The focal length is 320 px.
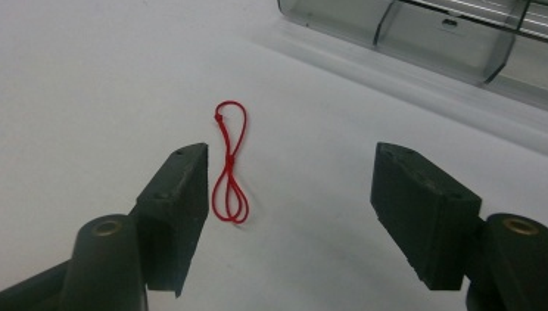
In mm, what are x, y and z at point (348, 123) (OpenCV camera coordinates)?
(40, -17, 172)

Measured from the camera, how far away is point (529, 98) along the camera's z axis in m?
0.163

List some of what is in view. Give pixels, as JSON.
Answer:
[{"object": "clear box", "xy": [436, 21]}]

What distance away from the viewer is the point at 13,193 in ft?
0.582

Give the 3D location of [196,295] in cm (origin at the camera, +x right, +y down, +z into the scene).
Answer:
(-3.6, 6.5, 14.8)

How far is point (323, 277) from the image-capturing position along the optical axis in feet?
0.478

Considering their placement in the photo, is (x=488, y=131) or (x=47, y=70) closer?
(x=488, y=131)

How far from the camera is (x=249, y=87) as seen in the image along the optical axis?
18.7 cm

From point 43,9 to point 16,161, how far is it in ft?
0.414

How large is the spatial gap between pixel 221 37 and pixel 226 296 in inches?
5.99

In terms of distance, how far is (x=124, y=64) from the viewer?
20.4cm

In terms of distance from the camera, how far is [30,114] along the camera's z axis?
0.648 ft

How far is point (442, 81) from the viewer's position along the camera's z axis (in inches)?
6.94

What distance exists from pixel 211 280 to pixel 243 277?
15mm

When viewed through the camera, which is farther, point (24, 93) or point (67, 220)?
point (24, 93)

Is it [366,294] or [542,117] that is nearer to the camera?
[366,294]

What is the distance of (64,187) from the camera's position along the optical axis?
0.176m

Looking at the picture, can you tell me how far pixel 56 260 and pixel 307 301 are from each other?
0.128m
